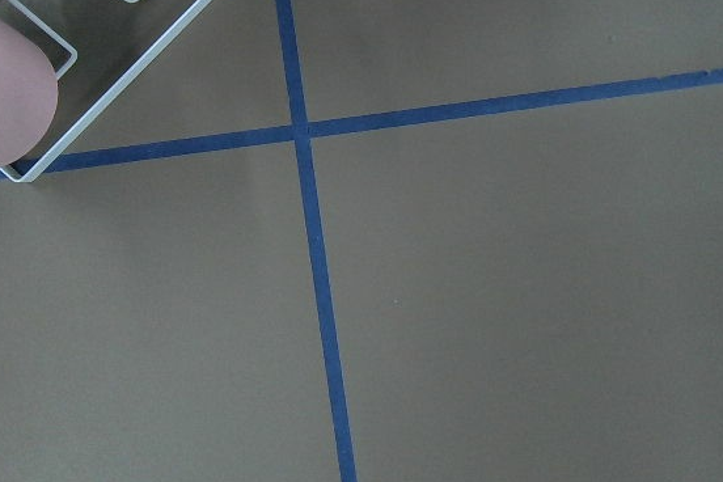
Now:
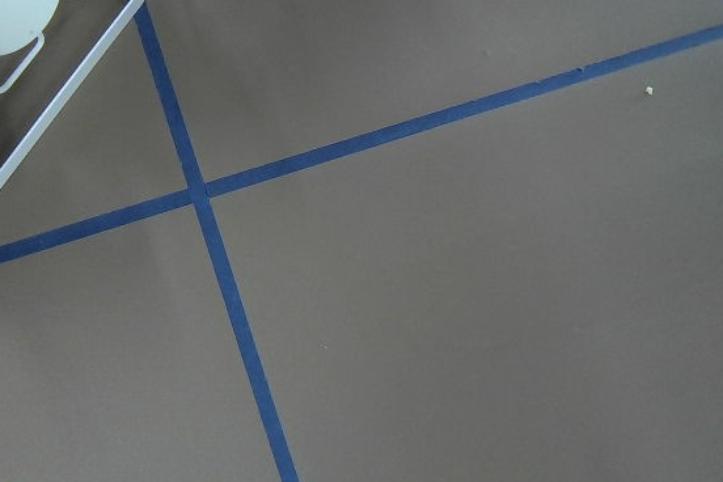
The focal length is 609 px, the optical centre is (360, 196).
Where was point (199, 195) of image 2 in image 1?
[301, 134]
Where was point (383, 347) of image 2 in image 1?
[450, 312]
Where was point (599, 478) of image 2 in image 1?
[635, 479]
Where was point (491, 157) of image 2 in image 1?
[595, 147]
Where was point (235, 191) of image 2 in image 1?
[335, 135]
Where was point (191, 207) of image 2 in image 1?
[292, 144]
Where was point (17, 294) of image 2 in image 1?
[120, 195]
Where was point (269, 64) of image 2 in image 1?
[390, 15]
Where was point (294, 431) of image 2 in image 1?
[351, 372]
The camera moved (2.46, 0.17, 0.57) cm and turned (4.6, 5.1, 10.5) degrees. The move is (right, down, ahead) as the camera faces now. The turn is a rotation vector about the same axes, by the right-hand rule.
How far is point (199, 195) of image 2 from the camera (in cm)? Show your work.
Match in image 1: (301, 134)
Lens distortion: small
Corrected for the turn = (301, 134) rotated by (-4.6, -5.1, -10.5) degrees = (240, 199)
Parallax in x = 240 - 199 = 41 px
Pixels from centre = 240 - 360 = -120 px
Depth = (focal length * move right - pixels from centre * move ahead) / parallax = (609 * 2.46 - (-120) * 0.57) / 41 = (1498.14 - (-68.4)) / 41 = 1566.54 / 41 = 38.2 cm
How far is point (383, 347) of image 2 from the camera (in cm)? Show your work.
Match in image 1: (450, 312)
Lens distortion: small
Corrected for the turn = (450, 312) rotated by (-4.6, -5.1, -10.5) degrees = (421, 348)
Parallax in x = 421 - 383 = 38 px
Pixels from centre = 421 - 360 = 61 px
Depth = (focal length * move right - pixels from centre * move ahead) / parallax = (609 * 2.46 - 61 * 0.57) / 38 = (1498.14 - 34.77) / 38 = 1463.37 / 38 = 38.5 cm
